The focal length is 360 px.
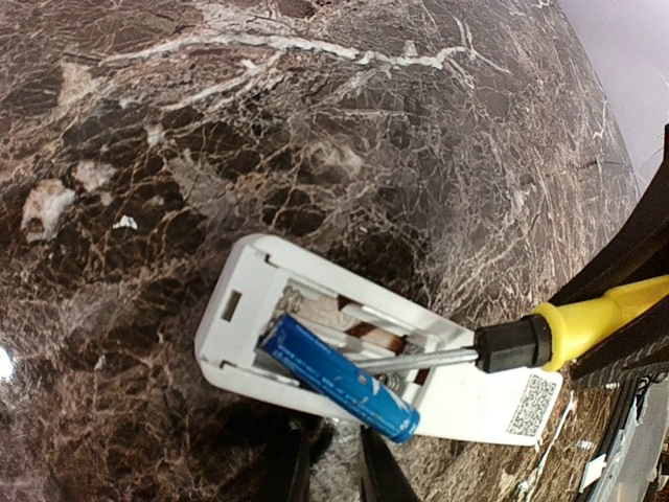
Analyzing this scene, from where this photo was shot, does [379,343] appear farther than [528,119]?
No

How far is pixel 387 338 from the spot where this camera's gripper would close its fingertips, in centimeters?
3.4

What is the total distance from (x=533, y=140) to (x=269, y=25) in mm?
176

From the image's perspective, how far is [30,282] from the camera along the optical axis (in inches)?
2.62

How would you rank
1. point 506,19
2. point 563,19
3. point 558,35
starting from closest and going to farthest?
point 506,19 → point 558,35 → point 563,19

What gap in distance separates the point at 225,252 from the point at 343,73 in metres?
0.08

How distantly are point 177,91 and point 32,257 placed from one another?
0.198 ft

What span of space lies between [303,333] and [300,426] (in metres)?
0.04

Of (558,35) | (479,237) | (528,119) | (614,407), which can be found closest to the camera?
(479,237)

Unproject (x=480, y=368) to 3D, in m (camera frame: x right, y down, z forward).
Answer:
(0.039, 0.029, 0.082)

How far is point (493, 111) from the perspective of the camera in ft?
0.57

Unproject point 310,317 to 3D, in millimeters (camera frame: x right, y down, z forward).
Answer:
(-4, 16, 89)

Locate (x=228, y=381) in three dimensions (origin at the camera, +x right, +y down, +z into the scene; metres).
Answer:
(-0.021, 0.028, 0.072)

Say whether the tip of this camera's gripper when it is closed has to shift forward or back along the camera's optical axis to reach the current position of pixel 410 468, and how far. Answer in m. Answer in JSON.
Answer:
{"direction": "forward", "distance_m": 0.023}

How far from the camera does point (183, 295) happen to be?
0.09 meters

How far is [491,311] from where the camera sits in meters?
0.15

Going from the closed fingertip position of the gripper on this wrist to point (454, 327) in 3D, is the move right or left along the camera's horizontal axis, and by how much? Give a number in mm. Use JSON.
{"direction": "right", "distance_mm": 35}

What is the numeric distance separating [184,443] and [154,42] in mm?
116

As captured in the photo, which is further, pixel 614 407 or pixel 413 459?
pixel 614 407

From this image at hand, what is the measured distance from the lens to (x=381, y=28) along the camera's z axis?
0.453 feet

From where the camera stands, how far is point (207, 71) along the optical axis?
96mm

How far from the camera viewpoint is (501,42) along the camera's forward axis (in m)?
0.20

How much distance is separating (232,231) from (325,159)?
0.129ft

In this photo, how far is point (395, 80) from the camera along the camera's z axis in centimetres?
13.6

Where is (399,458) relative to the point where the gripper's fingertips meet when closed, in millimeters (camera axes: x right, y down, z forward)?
(24, 20, 21)

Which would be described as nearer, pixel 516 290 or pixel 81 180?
pixel 81 180

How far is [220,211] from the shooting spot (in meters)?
0.09
